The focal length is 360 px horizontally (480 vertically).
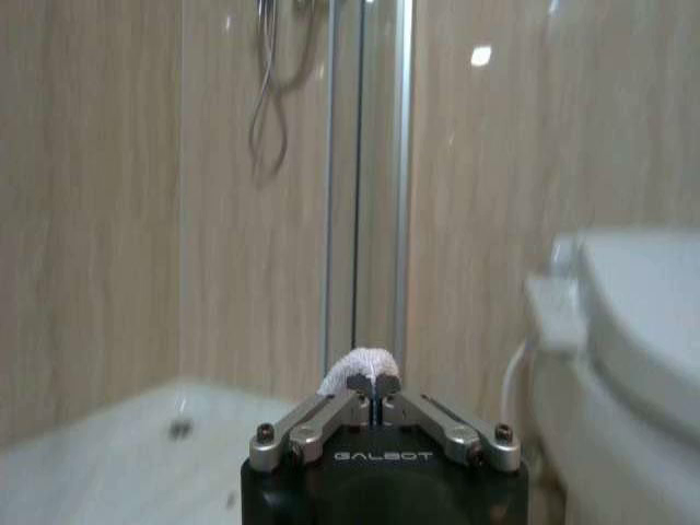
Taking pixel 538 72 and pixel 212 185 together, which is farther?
pixel 212 185

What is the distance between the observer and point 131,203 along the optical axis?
46.23 inches

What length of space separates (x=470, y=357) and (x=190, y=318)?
98.4cm

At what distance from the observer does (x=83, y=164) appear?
102.2cm

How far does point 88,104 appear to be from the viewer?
1030mm

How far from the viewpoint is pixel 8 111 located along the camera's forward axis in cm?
79.8

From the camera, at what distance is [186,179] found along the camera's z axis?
52.14 inches

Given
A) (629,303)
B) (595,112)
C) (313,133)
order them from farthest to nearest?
(313,133) → (595,112) → (629,303)

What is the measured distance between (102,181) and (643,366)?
132.4 cm

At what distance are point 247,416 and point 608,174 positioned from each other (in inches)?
47.67

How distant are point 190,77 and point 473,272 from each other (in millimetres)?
1142

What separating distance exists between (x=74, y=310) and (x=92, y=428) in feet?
0.883

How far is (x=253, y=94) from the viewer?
1.238 metres

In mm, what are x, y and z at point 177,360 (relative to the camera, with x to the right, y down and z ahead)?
(-665, 259, 1334)

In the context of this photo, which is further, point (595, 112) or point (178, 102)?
point (178, 102)

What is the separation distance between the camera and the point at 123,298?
3.771 feet

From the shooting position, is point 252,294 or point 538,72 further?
point 252,294

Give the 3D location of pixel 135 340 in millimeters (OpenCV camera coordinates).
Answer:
(-737, 182, 1189)

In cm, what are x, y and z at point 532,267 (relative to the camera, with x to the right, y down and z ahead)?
(48.1, -0.3, 95.6)

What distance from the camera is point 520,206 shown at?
97.7 cm

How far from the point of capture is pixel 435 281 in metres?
1.043

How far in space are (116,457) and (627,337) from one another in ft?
4.030

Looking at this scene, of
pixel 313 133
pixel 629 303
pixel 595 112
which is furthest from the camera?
pixel 313 133
